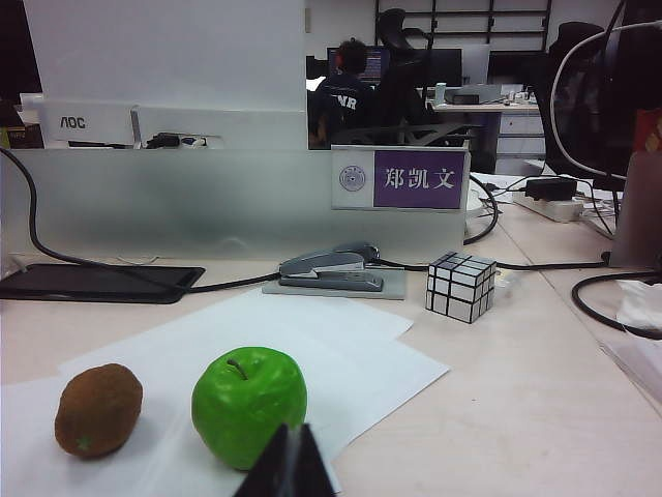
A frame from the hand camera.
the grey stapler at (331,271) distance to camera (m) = 0.60
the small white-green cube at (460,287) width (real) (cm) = 8
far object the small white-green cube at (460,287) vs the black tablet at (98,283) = black tablet
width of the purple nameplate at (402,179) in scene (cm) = 9
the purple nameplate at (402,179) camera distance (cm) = 64
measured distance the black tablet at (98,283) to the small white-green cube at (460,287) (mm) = 460
